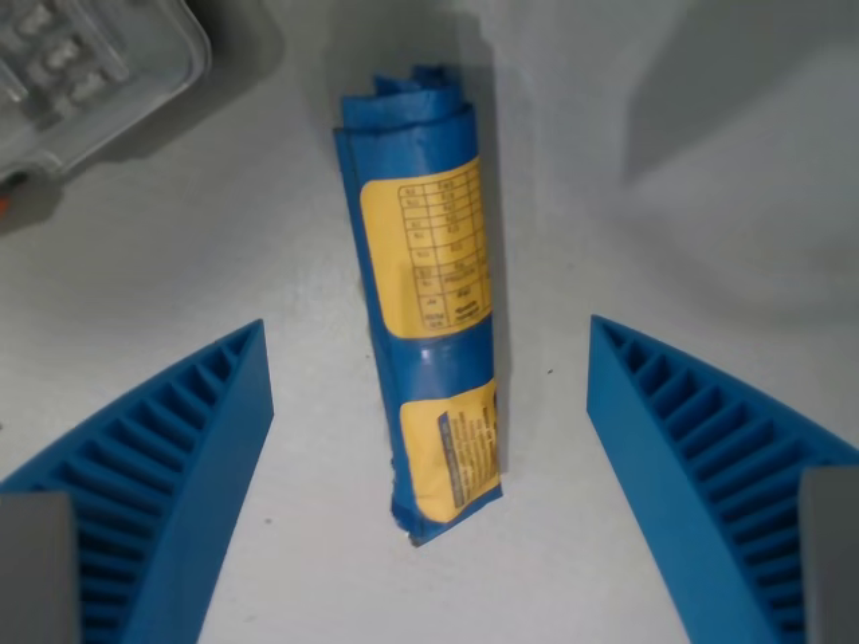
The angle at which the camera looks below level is 65°.
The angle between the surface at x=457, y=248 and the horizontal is 22°.
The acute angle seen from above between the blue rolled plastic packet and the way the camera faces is 5°.
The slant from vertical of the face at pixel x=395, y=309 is 64°.
